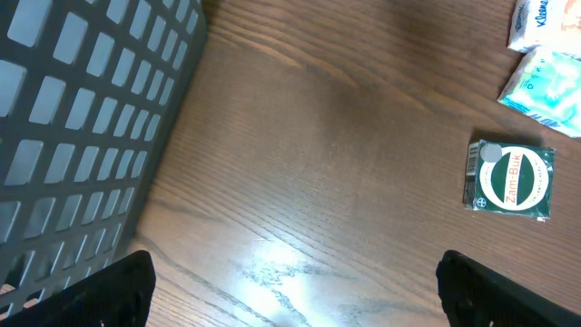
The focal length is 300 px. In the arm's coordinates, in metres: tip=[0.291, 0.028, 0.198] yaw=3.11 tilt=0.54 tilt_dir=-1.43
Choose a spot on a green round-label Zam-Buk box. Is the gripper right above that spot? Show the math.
Green round-label Zam-Buk box: pixel (509, 168)
Where the gripper would land: (312, 213)
Gap right in the picture ≈ 0.175 m
Gap up in the picture ≈ 0.044 m
Picture right, in the arm's axes = (cos(yaw), sin(yaw)) = (cos(3.11), sin(3.11)) = (-1.000, 0.032)
Picture up, in the arm's axes = (-sin(yaw), cos(yaw)) = (-0.032, -1.000)
Move = gap right × picture right + gap up × picture up = 0.175 × (-1.000, 0.032) + 0.044 × (-0.032, -1.000) = (-0.176, -0.038) m
Goal = tip + move = (0.291, 0.028) + (-0.176, -0.038) = (0.115, -0.010) m
Distance to move = √((-0.176)² + (-0.038)²) = 0.180 m
Lined up (within 0.02 m)? 0.180 ≥ 0.02, so no
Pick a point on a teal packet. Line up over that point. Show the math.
Teal packet: pixel (541, 92)
Where the gripper would land: (312, 213)
Gap right in the picture ≈ 0.200 m
Gap up in the picture ≈ 0.109 m
Picture right, in the arm's axes = (cos(yaw), sin(yaw)) = (cos(3.11), sin(3.11)) = (-1.000, 0.032)
Picture up, in the arm's axes = (-sin(yaw), cos(yaw)) = (-0.032, -1.000)
Move = gap right × picture right + gap up × picture up = 0.200 × (-1.000, 0.032) + 0.109 × (-0.032, -1.000) = (-0.203, -0.103) m
Goal = tip + move = (0.291, 0.028) + (-0.203, -0.103) = (0.088, -0.075) m
Distance to move = √((-0.203)² + (-0.103)²) = 0.228 m
Lined up already (within 0.02 m)? 0.228 ≥ 0.02, so no
